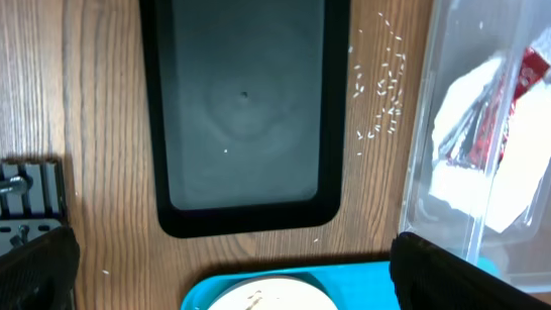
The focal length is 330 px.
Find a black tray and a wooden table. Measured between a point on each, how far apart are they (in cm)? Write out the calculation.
Black tray: pixel (245, 89), depth ≈ 33.7 cm
Wooden table: pixel (105, 98), depth ≈ 32.3 cm
Offset in the image plane ≈ 13.9 cm
Depth offset = 33.7 - 32.3 = 1.4 cm
Total distance = sqrt(offset in the image plane^2 + depth offset^2) = sqrt(13.9^2 + 1.4^2) = 14.0 cm
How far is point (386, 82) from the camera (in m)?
0.36
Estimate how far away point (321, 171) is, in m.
0.37
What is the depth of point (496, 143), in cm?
27.4
